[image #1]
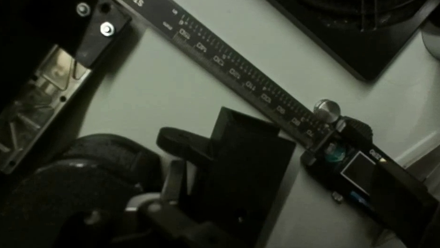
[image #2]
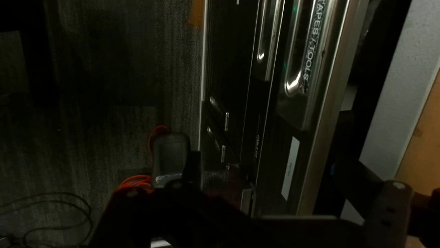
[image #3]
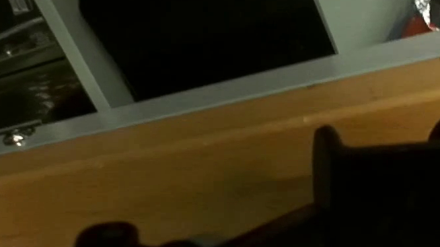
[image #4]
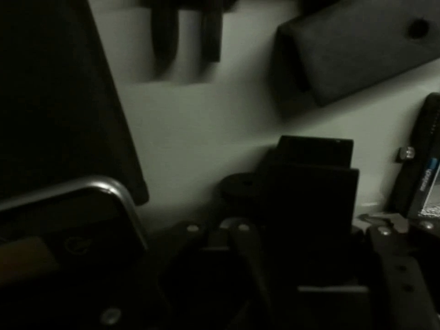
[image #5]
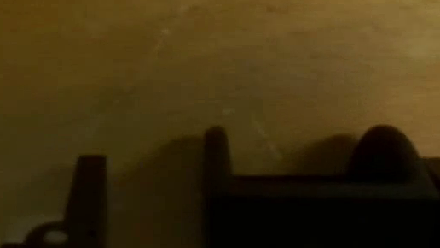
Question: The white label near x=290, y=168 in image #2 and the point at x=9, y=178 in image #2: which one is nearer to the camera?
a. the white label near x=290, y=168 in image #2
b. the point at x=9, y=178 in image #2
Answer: a

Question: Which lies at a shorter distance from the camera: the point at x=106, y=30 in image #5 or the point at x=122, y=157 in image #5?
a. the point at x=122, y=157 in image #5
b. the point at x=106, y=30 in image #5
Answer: b

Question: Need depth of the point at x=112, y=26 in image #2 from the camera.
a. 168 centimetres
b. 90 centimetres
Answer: b

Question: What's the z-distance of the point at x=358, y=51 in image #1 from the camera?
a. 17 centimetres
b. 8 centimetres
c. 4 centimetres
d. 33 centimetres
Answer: a

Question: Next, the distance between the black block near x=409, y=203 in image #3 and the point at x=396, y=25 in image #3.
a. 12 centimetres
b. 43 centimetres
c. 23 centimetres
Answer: c

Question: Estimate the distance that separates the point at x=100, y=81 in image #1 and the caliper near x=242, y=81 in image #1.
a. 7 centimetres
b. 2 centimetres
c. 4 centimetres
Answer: a

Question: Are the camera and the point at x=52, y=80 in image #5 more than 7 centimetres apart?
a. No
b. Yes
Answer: b

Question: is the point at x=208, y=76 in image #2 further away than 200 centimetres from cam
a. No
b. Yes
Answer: a

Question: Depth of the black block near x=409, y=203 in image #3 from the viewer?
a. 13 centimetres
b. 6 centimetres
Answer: a

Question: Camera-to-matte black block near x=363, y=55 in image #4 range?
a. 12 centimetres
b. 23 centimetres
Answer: a

